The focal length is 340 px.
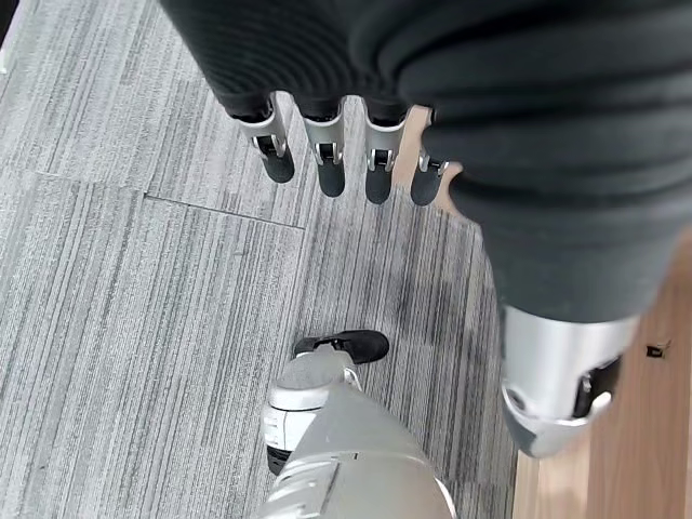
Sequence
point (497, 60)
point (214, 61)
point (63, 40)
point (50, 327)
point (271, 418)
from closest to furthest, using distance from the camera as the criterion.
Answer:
point (497, 60) < point (214, 61) < point (271, 418) < point (50, 327) < point (63, 40)

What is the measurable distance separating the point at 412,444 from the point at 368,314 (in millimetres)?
494

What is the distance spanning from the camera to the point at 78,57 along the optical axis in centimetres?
64.8

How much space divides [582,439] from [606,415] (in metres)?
0.072

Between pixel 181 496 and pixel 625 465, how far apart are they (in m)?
0.842

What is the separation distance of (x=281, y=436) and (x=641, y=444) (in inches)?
30.26

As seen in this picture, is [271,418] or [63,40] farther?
[63,40]

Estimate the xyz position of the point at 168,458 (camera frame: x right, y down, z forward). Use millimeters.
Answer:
(-322, 312, 582)

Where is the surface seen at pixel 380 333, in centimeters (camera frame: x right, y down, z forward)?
(5.1, 11.0, 66.9)

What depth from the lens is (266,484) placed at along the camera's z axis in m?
0.605

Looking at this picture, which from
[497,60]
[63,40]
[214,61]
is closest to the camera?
[497,60]

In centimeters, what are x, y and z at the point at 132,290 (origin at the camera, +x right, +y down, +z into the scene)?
(-39.8, 2.1, 60.5)

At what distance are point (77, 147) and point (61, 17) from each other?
28.7cm

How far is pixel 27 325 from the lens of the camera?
1.861ft

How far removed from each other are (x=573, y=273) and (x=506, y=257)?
0.013m

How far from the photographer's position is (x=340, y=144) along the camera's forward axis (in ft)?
0.518

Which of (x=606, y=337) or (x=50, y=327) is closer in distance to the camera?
(x=606, y=337)

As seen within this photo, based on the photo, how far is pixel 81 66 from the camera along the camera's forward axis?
647mm

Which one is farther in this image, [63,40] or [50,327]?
[63,40]

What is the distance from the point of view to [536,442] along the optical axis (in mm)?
102

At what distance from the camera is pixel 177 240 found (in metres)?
0.630

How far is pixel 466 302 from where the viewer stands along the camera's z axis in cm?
71.6

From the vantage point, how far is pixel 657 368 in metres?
0.702
